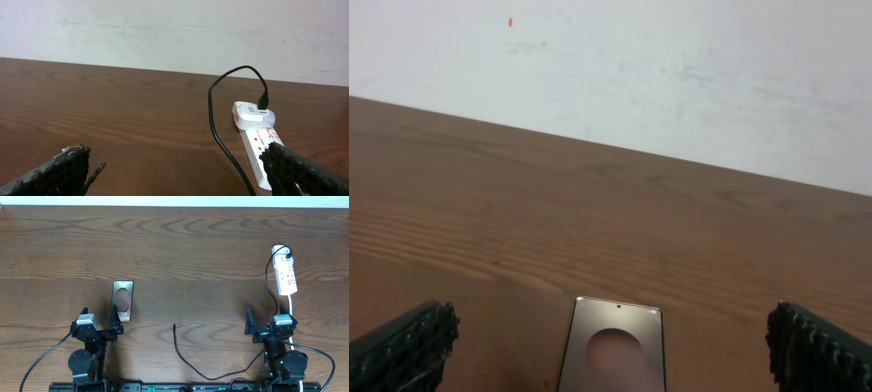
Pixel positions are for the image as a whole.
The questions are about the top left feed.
The socket at (x=254, y=133) lies at roughly 0.324 m from the camera.
With the gripper as reference, the socket at (x=254, y=133) sits to the right.
